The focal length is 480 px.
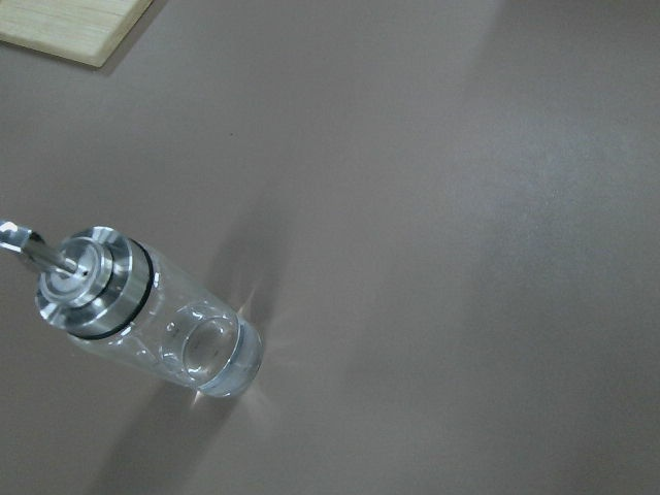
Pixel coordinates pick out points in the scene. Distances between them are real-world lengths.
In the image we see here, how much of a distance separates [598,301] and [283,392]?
0.231m

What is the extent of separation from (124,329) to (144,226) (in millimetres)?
227

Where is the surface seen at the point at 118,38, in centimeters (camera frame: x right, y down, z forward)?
(-24.3, -23.6, 54.2)

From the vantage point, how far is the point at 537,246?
35.3 centimetres

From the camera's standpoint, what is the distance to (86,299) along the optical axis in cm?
21.3

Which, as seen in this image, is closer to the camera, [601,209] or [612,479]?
[612,479]

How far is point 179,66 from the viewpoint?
51.2cm

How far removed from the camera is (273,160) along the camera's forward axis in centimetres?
43.5

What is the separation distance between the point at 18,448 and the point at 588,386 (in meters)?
0.422

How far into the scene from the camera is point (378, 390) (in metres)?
0.335

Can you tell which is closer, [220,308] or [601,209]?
[220,308]

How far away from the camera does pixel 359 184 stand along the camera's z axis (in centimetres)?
40.6

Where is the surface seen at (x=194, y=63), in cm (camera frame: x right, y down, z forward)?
(-14.6, -19.5, 50.9)

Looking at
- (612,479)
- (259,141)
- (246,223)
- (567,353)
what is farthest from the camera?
(259,141)

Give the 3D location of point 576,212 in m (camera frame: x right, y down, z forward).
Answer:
(0.184, -0.025, 0.357)

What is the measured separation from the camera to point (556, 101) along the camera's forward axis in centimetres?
40.0

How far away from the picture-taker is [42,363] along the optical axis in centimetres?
39.8

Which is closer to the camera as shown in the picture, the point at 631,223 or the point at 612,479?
the point at 612,479

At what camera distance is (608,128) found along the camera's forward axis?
0.380 meters

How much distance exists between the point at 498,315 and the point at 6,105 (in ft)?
1.884

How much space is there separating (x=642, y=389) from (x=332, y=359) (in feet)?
0.666

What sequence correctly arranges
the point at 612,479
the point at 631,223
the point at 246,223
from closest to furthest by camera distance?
the point at 612,479, the point at 631,223, the point at 246,223

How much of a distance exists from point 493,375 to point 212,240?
24.8 cm
